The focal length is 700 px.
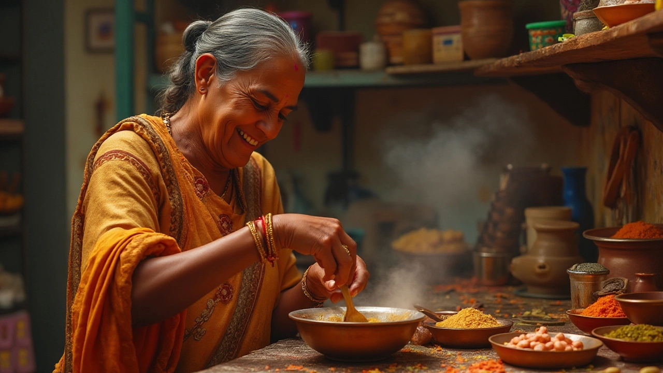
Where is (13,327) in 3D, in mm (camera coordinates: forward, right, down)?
(5129, -2327, 1033)

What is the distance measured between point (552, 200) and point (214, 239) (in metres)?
2.33

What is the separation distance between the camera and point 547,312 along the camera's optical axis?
9.11 feet

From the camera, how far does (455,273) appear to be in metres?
4.13

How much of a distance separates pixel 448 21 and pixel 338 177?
4.46ft

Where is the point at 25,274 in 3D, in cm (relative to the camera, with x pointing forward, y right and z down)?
(527, -230, 66)

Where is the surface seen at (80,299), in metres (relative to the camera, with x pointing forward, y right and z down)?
(1.81, -0.65, 0.29)

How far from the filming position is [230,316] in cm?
225

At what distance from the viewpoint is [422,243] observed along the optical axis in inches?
166

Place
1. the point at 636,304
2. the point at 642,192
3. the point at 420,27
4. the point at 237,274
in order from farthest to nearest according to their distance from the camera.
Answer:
1. the point at 420,27
2. the point at 642,192
3. the point at 237,274
4. the point at 636,304

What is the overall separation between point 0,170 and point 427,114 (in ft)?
10.6

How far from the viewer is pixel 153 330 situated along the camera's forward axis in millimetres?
1902

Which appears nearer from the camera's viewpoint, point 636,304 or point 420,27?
point 636,304

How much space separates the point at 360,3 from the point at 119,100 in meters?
1.82

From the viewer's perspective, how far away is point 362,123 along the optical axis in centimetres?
516

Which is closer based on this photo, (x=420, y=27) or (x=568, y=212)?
(x=568, y=212)

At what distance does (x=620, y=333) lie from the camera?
180cm

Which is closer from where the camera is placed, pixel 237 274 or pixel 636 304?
pixel 636 304

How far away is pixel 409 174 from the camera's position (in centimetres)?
500

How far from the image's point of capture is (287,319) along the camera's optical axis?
95.8 inches

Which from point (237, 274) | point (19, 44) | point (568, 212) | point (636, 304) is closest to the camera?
point (636, 304)

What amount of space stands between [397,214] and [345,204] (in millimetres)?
463

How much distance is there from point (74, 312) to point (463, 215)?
3446mm
